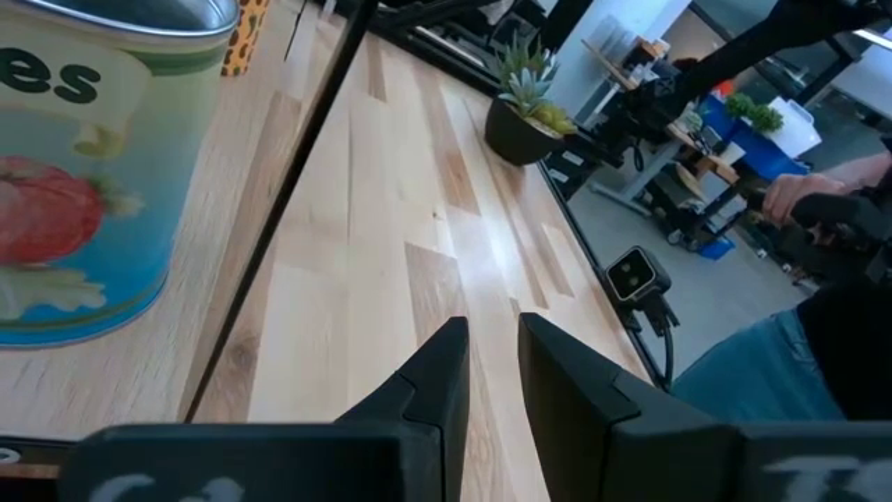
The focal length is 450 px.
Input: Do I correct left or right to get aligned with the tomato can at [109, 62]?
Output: I'd say left.
